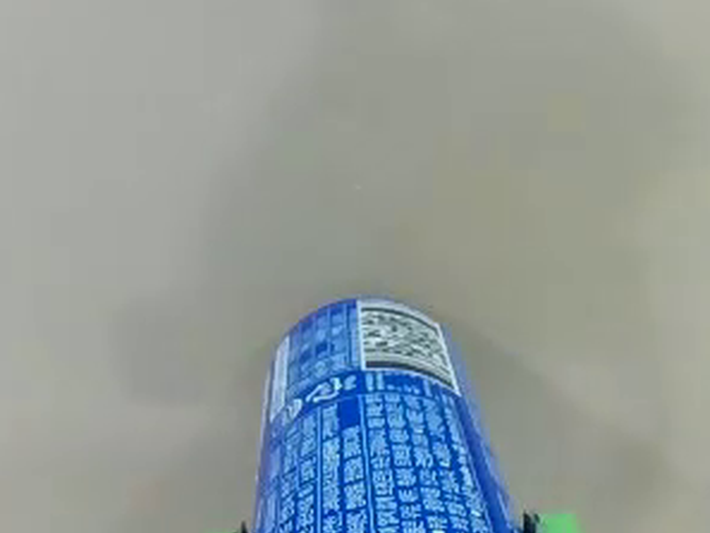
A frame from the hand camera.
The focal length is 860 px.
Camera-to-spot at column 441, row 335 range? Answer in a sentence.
The spot at column 441, row 335 has a depth from the camera of 8.0 inches.
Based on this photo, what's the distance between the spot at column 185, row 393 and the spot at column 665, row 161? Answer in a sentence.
Between the spot at column 185, row 393 and the spot at column 665, row 161, the distance is 5.8 inches.
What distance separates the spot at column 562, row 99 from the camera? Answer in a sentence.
Judging by eye, the spot at column 562, row 99 is 8.7 inches from the camera.
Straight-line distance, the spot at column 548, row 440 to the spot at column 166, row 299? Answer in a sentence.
Going straight from the spot at column 548, row 440 to the spot at column 166, row 299 covers 4.6 inches.
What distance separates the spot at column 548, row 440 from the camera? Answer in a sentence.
Looking through the camera, the spot at column 548, row 440 is about 9.6 inches away.
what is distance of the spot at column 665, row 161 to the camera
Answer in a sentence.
The camera sees the spot at column 665, row 161 at a depth of 8.8 inches.
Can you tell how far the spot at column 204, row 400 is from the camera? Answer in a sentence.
The camera is separated from the spot at column 204, row 400 by 9.3 inches.
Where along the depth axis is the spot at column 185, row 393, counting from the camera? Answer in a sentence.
The camera is separated from the spot at column 185, row 393 by 9.3 inches.
